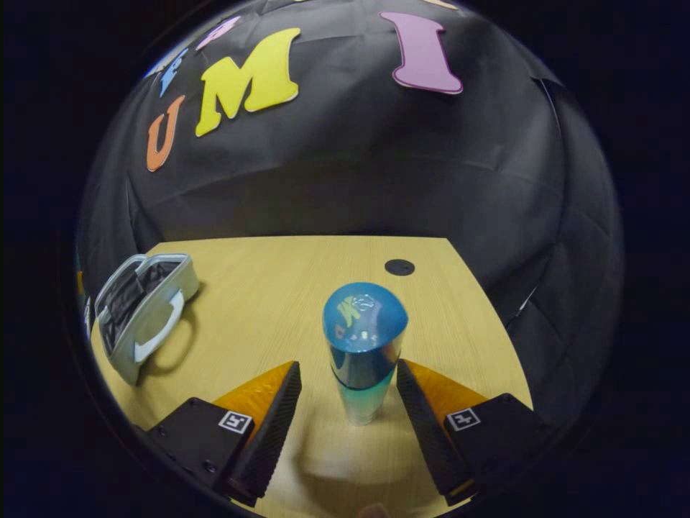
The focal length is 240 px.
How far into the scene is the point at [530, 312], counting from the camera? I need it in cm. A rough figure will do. 62 cm
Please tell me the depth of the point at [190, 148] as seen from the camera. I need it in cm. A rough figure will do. 53 cm
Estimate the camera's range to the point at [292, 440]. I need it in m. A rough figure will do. 0.16 m
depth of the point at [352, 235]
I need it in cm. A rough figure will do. 63 cm
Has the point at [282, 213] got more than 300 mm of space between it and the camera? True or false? True
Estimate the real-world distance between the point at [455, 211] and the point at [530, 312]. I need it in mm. 511 mm
